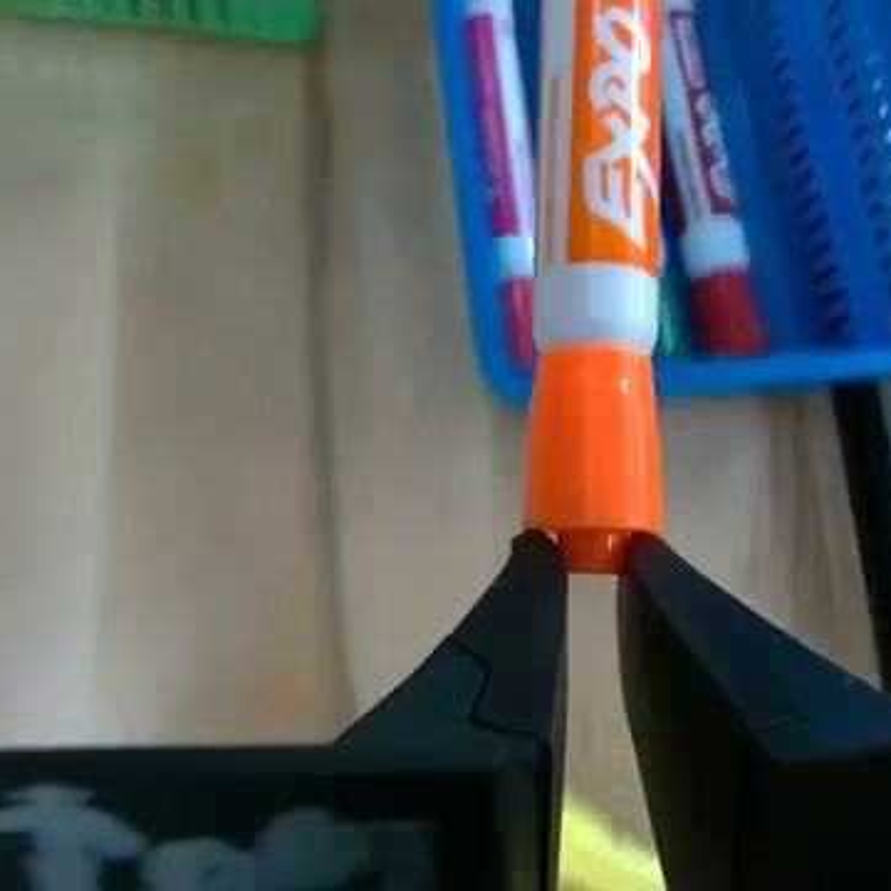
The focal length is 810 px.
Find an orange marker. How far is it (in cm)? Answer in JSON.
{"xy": [595, 498], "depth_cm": 9.9}
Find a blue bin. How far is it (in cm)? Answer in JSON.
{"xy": [874, 285], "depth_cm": 19.4}
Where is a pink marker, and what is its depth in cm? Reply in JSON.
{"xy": [496, 77], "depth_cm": 18.8}
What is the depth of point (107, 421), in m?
0.18
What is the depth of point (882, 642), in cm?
20.2
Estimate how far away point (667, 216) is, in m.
0.21
